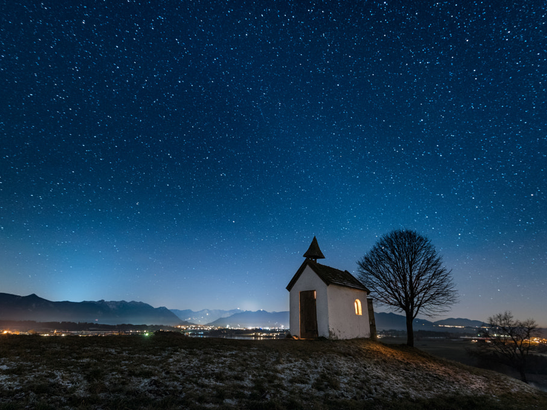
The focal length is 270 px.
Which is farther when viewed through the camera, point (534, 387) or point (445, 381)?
point (534, 387)

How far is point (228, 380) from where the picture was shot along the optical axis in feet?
38.3

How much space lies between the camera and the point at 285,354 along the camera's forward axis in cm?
1744

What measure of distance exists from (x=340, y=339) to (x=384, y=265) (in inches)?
432

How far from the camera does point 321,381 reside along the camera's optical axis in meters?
13.8

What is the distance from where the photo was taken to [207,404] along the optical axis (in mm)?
9164

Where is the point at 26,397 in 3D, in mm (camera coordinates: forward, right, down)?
(7845, -7210, 5705)

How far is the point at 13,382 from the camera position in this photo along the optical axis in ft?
27.8

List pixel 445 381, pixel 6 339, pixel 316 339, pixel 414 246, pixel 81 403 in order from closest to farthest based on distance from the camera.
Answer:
pixel 81 403
pixel 6 339
pixel 445 381
pixel 316 339
pixel 414 246

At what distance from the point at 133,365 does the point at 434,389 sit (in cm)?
1745

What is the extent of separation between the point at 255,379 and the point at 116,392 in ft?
19.1

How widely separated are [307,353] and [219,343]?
19.7 feet

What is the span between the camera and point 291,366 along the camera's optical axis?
15.1 metres

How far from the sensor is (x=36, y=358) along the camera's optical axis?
10697 mm

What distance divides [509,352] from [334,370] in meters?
55.6

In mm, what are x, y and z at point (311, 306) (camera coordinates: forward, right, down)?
(26833, 3772, 10279)

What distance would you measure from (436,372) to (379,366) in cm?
577

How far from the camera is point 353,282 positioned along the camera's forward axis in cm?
3188

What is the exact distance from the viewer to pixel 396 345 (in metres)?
30.2

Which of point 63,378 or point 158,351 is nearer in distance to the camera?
point 63,378

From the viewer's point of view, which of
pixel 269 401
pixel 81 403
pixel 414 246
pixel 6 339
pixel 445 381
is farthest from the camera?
pixel 414 246

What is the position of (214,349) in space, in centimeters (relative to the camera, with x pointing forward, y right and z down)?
(1620, -350, 881)

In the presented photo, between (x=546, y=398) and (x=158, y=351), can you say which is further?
(x=546, y=398)
